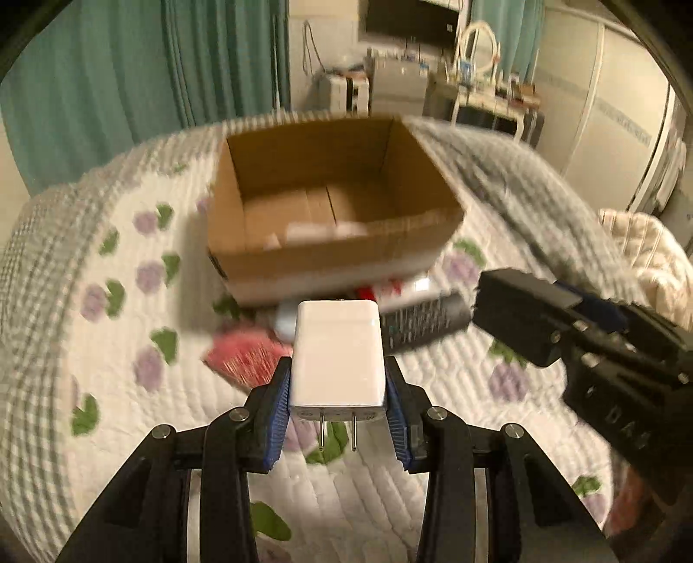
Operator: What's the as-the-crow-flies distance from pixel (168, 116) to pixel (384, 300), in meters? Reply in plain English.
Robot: Estimated: 2.139 meters.
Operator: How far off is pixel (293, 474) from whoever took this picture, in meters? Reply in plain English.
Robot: Around 0.176 meters.
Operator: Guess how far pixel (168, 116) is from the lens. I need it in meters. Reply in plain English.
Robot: I'd say 1.333 meters.
